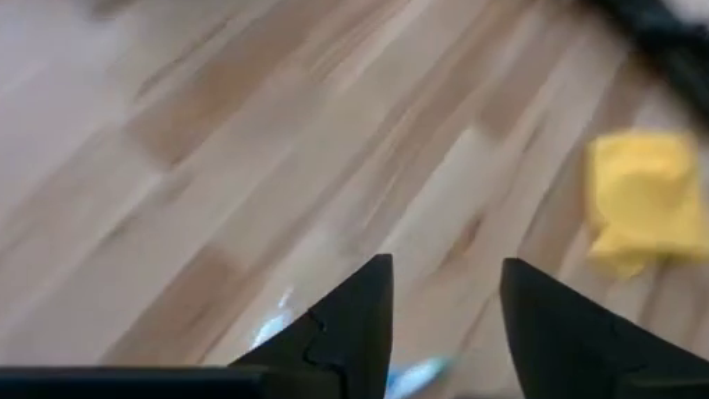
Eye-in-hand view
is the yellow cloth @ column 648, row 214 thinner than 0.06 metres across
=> No.
